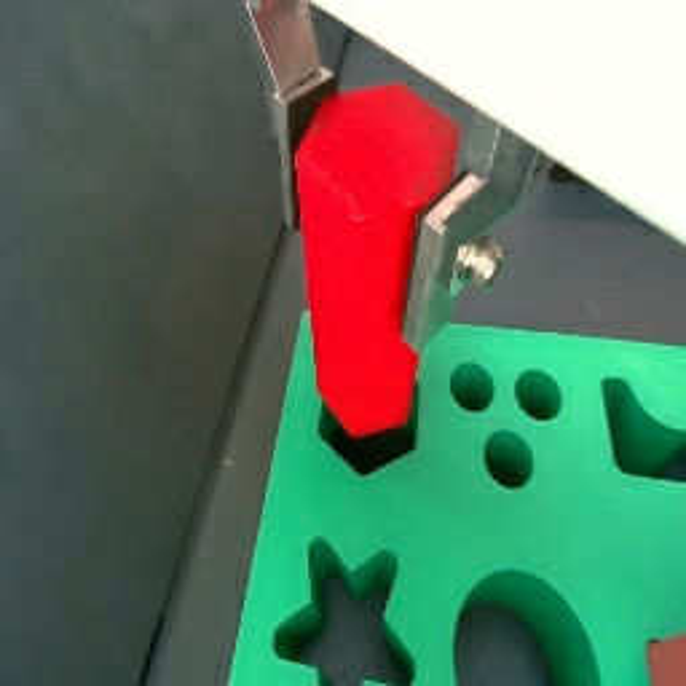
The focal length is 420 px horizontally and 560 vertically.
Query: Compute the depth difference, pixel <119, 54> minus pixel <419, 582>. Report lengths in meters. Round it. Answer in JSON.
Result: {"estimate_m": 0.10}
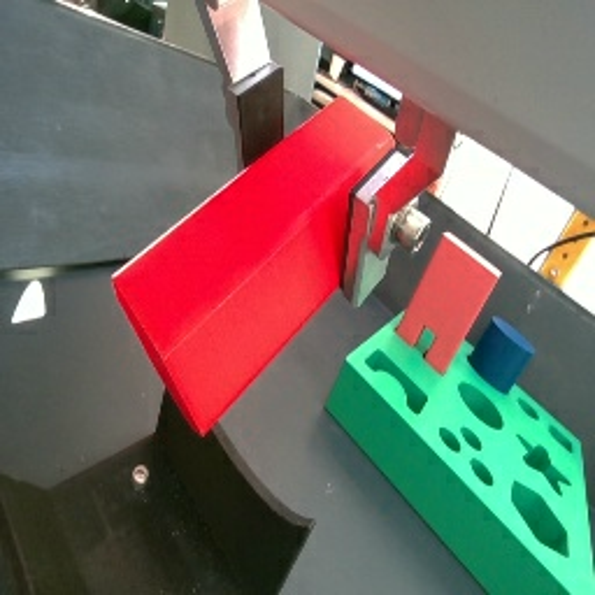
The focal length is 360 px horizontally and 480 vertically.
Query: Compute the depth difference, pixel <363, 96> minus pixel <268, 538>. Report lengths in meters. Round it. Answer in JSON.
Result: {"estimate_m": 1.99}
